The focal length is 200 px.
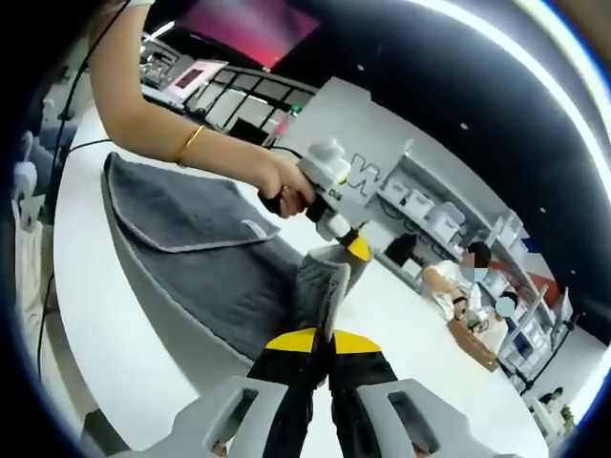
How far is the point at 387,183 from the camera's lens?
221.3cm

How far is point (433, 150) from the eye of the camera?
7.973ft

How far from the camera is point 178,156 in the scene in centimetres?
19.1

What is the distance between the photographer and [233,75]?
142.56 inches

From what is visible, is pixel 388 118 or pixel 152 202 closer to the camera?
pixel 152 202

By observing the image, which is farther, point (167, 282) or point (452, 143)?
point (452, 143)

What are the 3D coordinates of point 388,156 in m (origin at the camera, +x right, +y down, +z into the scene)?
(1.007, -1.164, 2.609)

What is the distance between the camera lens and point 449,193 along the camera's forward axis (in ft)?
6.39

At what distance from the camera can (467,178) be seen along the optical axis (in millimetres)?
2318

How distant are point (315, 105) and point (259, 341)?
3.21m

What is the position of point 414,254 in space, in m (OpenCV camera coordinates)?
(1.345, 0.224, 2.573)

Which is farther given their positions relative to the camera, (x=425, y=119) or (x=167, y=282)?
(x=425, y=119)

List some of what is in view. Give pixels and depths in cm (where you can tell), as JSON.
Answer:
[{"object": "white worktop", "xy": [86, 315]}, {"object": "grey towel", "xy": [205, 258], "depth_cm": 20.8}]

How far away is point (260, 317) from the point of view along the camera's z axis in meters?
0.19

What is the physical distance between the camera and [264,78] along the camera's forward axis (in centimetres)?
343.9

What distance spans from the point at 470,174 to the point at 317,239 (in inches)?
118.13

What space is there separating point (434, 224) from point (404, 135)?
1508mm

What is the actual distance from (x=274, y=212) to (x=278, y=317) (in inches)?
6.14
